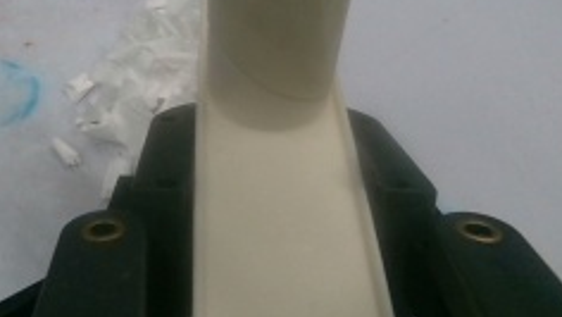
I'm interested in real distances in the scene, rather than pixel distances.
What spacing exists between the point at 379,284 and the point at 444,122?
20.2cm

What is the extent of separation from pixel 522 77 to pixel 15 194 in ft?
0.868

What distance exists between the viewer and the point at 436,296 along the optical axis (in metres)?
0.075

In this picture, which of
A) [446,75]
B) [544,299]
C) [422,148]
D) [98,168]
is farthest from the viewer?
[446,75]

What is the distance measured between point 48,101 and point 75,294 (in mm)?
189

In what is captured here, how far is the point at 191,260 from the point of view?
8.0 cm

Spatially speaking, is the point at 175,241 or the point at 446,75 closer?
the point at 175,241

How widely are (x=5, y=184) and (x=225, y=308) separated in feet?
0.523

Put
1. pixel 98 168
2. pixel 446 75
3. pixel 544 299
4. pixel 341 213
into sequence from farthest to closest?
pixel 446 75
pixel 98 168
pixel 341 213
pixel 544 299

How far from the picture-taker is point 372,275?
79 millimetres

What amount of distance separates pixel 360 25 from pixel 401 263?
0.234 meters

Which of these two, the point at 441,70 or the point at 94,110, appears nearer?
the point at 94,110

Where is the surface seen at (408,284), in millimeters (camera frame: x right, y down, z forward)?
(19, 19, 83)

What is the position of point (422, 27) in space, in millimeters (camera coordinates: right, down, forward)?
(81, -76, 308)

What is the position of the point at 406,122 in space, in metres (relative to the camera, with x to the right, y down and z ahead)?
(0.060, -0.018, 0.261)

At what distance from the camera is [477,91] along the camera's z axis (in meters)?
0.284

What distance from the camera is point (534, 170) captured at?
26.0cm

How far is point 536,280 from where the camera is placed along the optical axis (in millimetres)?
67

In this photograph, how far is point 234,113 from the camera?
0.094 meters

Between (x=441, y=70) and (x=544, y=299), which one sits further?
(x=441, y=70)

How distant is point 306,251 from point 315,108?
2.9 cm

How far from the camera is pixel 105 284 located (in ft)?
0.199

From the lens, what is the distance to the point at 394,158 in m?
0.091
